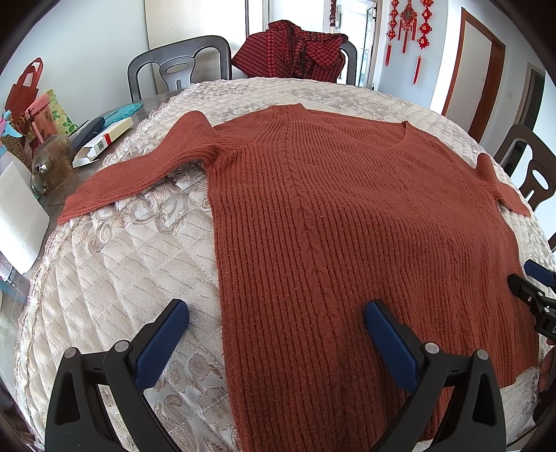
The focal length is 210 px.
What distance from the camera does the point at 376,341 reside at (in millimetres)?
86

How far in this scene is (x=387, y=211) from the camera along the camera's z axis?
129 millimetres

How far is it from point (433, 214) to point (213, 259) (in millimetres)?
166

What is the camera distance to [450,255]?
10.9 centimetres

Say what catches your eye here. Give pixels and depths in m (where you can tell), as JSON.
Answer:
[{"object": "quilted cover", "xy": [115, 264], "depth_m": 0.125}, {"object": "glass jar", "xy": [52, 163]}, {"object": "white box", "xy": [104, 142], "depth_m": 0.247}, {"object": "red checked garment", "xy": [295, 48]}]

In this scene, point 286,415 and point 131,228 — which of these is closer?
point 286,415

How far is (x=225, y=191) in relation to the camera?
0.152m

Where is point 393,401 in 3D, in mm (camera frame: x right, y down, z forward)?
(59, 81, 70)

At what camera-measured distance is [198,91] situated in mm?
411

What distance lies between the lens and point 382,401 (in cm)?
7.1

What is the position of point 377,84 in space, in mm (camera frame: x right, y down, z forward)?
(1810, -2714, 2743)

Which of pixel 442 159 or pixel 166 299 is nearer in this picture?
pixel 166 299

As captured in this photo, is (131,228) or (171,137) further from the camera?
(171,137)

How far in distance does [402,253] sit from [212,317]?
117 mm

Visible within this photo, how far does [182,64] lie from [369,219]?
83.6cm

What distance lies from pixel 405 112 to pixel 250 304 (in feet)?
1.717

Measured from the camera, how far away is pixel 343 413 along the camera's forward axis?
0.229 ft

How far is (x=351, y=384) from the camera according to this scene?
0.258 feet
